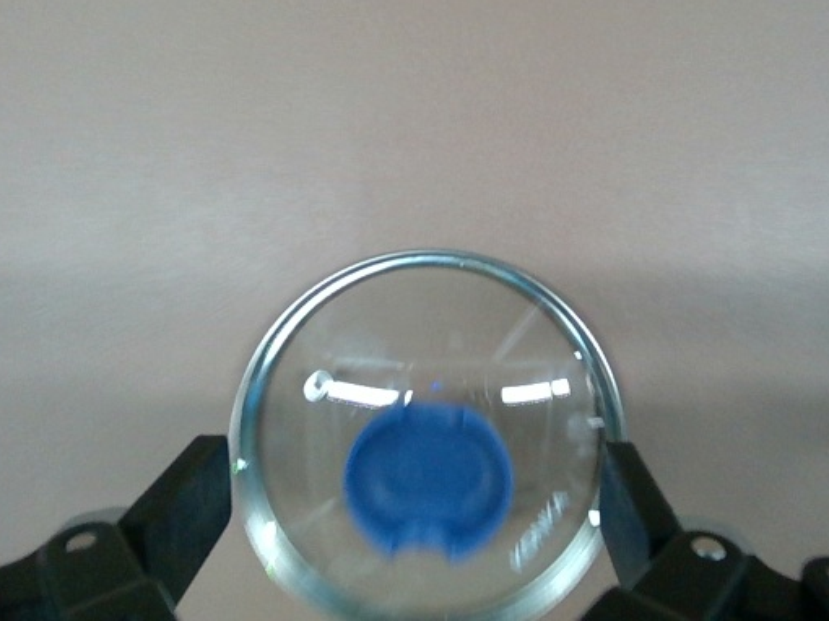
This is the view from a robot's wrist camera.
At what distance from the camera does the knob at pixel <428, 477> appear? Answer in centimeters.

about 23.0 cm

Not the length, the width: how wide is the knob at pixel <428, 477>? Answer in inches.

about 2.5 in

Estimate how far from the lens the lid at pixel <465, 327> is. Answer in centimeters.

about 28.6 cm

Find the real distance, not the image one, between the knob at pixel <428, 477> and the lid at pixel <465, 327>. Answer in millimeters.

about 75 mm

